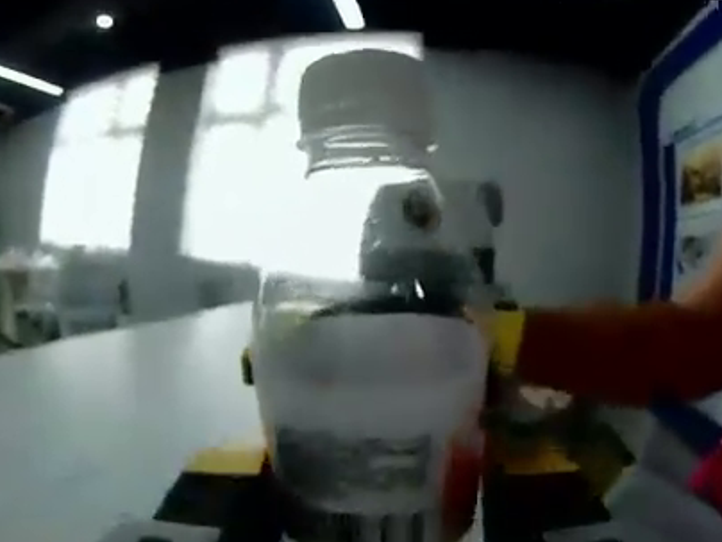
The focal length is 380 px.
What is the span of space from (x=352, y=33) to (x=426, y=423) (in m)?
2.955

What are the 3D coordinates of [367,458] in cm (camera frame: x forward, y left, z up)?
(6.9, -0.1, -3.7)

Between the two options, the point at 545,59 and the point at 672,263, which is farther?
the point at 545,59

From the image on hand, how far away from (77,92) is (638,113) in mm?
5409

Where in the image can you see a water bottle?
(365,398)

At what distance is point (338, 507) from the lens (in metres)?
0.072

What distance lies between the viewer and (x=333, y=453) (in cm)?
7.1

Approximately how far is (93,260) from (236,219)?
1.115 meters

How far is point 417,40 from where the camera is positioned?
2300 millimetres

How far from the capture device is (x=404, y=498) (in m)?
0.070

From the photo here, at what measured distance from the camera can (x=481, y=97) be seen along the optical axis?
222.1 centimetres

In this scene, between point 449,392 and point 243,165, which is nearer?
point 449,392

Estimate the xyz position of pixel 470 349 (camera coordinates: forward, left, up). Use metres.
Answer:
(0.073, -0.022, -0.016)

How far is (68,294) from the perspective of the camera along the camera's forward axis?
1955 mm

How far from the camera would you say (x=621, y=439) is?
1.839 meters

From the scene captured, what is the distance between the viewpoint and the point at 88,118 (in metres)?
3.056

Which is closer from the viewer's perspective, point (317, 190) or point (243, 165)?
point (317, 190)

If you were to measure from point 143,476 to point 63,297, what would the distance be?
223.3 cm
